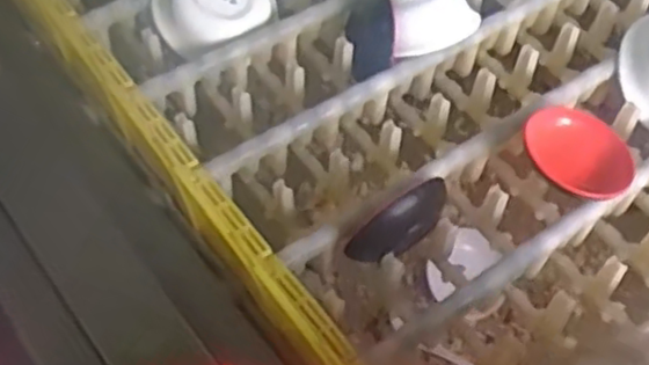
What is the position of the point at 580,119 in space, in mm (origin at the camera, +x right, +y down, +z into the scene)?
(212, -51, 637)

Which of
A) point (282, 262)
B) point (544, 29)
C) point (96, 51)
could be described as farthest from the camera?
point (544, 29)

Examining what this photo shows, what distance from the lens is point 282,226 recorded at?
650 mm

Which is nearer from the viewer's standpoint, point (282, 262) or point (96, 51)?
point (282, 262)

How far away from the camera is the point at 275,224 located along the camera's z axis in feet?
2.14

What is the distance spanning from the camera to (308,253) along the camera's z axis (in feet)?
1.91

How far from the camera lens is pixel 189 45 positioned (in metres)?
0.75

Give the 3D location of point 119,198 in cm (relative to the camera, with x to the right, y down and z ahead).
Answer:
(-15.1, 1.3, 59.7)

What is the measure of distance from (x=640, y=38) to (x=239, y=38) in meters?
0.36

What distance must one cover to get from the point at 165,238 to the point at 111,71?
0.21 meters

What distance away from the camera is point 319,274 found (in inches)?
31.27

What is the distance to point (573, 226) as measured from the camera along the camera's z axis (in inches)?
23.58

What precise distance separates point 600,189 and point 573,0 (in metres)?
0.28

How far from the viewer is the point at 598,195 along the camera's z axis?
0.60 m

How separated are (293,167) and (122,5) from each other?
221mm

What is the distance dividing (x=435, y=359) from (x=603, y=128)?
0.998ft

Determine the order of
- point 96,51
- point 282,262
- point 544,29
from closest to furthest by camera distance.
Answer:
point 282,262 < point 96,51 < point 544,29

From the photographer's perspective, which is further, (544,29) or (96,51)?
(544,29)

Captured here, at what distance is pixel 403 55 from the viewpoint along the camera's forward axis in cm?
69.8

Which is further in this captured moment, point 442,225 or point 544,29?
point 544,29

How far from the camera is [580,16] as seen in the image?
83.0cm

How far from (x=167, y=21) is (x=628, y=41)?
0.42 m

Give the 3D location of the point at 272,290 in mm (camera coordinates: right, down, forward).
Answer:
(-34, 72, 519)
